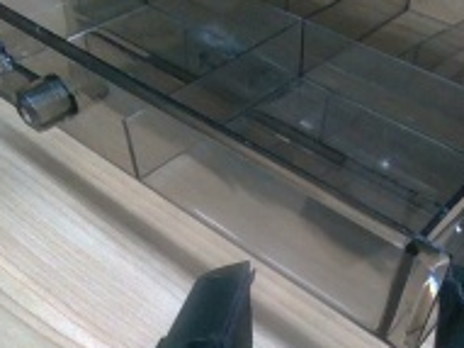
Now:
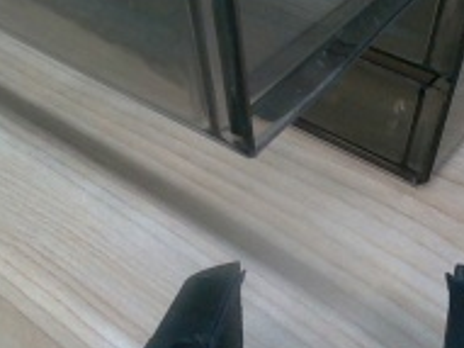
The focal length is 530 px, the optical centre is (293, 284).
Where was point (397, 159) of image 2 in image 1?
hidden
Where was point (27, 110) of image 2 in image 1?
[131, 222]
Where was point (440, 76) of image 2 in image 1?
out of view
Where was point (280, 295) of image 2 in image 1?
out of view
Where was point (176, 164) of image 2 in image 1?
[265, 285]
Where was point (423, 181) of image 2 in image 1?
out of view
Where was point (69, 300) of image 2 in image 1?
out of view
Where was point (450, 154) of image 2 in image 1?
out of view
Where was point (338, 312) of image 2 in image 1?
out of view
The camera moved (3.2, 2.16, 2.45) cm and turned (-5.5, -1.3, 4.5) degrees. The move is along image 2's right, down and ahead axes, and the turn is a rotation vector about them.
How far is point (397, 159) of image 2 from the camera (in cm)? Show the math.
Same point in image 1: hidden, so can't triangulate
Depth ~ 16.9 cm
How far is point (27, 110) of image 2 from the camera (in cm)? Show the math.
Same point in image 1: (131, 222)
Lens distortion: small
With the camera's turn undone = (131, 222) rotated by (5.5, 1.3, -4.5) degrees = (135, 183)
Disparity in x = 135 - 27 = 108 px
Pixels from centre = 135 - 293 = -158 px
Depth = (focal length * move right - pixels from centre * move ahead) / disparity = (530 * 3.2 - (-158) * 2.45) / 108 = (1696 - (-387.1)) / 108 = 2083.1 / 108 = 19.3 cm
